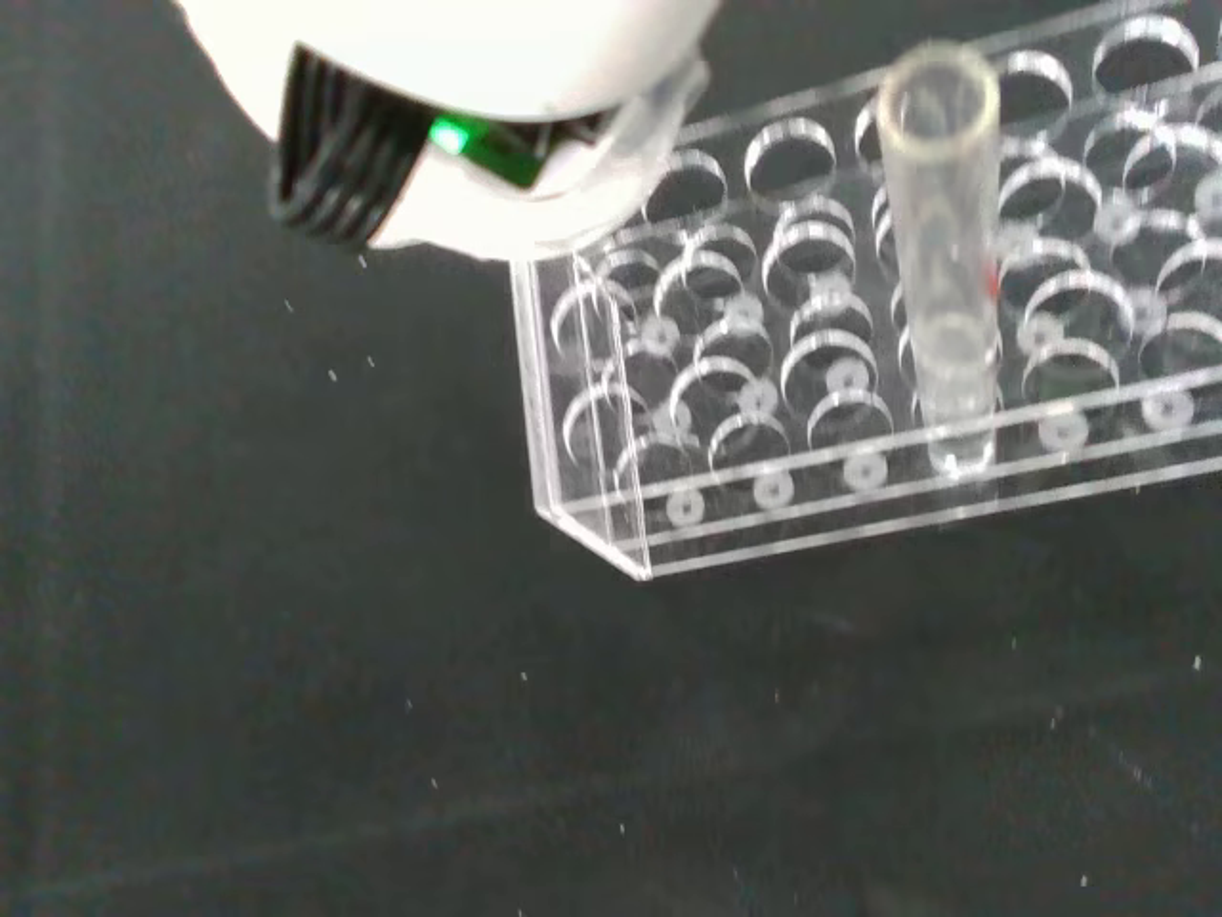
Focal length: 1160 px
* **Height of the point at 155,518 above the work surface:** 0.000 m.
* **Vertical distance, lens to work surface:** 0.296 m.
